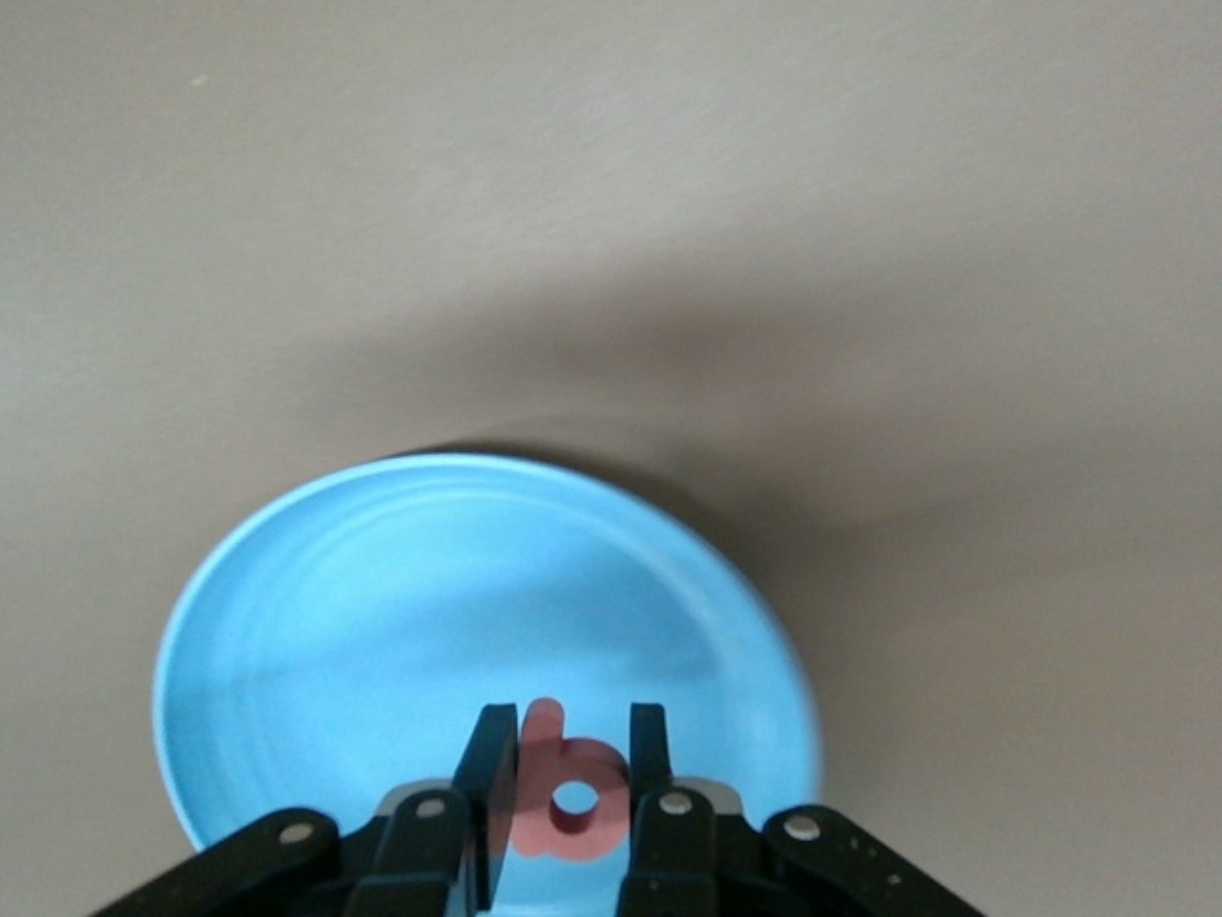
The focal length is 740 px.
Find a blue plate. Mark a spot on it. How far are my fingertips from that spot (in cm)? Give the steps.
Where the fingertips would meet: pixel (570, 746), depth: about 16.4 cm
Blue plate: pixel (405, 593), depth: about 22.6 cm
Ahead = object depth - fingertip depth = 22.6 - 16.4 = 6.2 cm
Right of the fingertips: about -5.4 cm
Down from the fingertips: about -2.4 cm
Distance = sqrt(ahead^2 + right^2 + down^2) = sqrt(6.2^2 + (-5.4)^2 + (-2.4)^2) = 8.6 cm
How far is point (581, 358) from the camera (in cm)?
20.8
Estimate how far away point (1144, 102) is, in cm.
18.1
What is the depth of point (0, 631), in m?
0.25
